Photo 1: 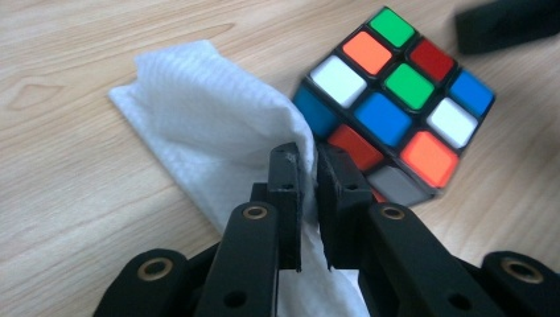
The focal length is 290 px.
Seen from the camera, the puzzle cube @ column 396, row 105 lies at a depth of 110 millimetres.
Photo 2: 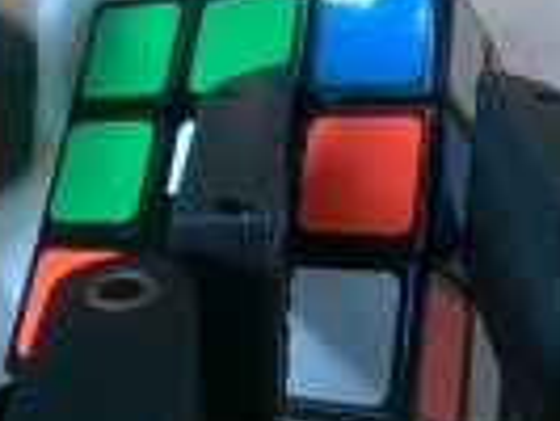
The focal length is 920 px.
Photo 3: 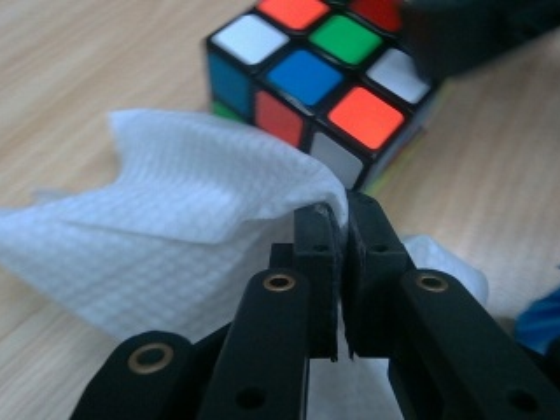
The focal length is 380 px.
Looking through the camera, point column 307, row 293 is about 66 millimetres away.
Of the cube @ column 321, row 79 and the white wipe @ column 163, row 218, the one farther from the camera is the white wipe.
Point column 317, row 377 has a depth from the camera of 96 millimetres.
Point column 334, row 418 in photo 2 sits 86 millimetres from the camera.
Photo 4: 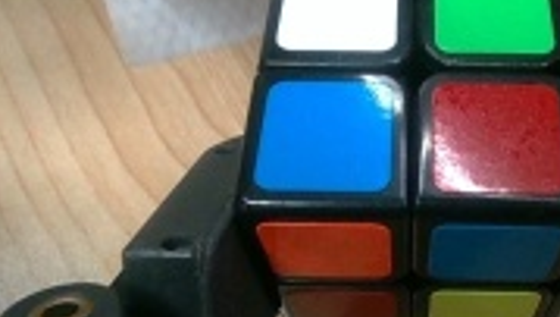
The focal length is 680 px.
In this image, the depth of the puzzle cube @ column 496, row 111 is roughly 68 millimetres.
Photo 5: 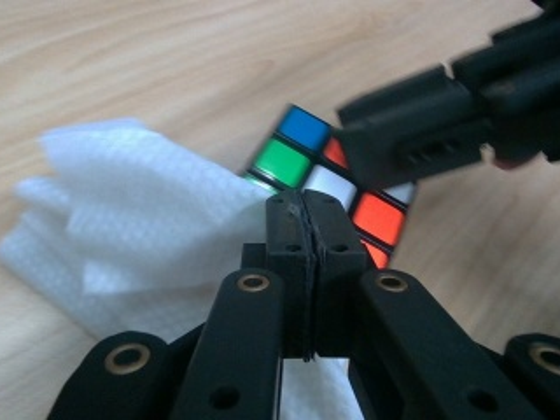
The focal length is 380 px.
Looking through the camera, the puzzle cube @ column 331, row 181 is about 128 millimetres away.
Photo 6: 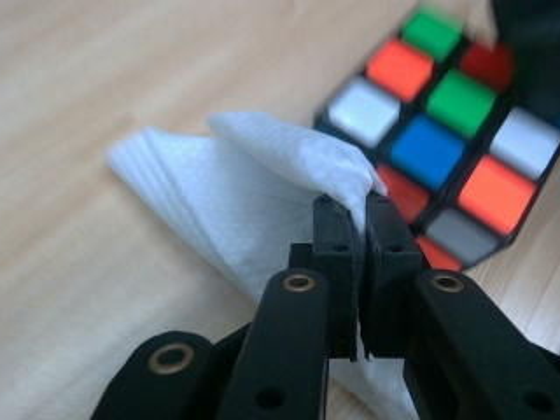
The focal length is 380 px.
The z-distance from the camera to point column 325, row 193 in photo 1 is 82 millimetres.
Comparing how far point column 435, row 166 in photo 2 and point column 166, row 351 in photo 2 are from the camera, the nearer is point column 166, row 351 in photo 2.
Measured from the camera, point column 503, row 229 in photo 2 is 86 millimetres away.
